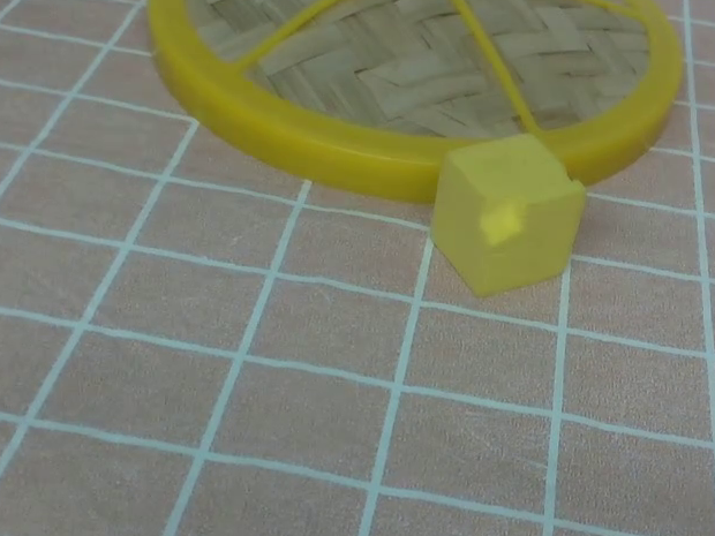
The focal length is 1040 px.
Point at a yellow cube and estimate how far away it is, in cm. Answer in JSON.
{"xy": [506, 205], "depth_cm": 34.6}
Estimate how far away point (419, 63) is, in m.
0.43
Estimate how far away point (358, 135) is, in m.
0.39
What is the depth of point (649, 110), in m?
0.44
